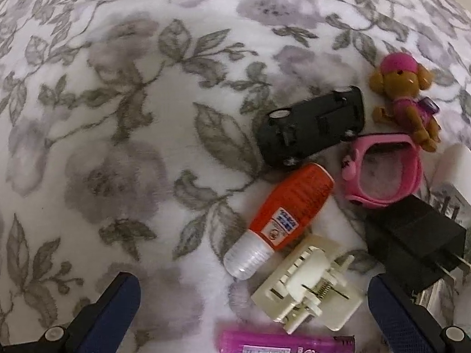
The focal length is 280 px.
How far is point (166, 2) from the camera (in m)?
0.19
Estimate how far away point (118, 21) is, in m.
0.19
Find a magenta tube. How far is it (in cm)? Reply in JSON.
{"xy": [237, 346], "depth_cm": 13.7}
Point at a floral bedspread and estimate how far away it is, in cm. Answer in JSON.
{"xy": [71, 132], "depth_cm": 16.3}
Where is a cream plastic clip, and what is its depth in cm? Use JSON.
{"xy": [307, 285], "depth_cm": 11.4}
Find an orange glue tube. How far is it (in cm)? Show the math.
Position in the image: (299, 197)
Edges: (235, 277), (322, 167)
Apparent size = sqrt((322 - 235)^2 + (277 - 167)^2) = 140 px
Real size: about 7.8 cm
Distance from the camera = focal length * real size / apparent size = 280 * 7.8 / 140 = 15.6 cm
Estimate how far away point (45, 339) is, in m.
0.06
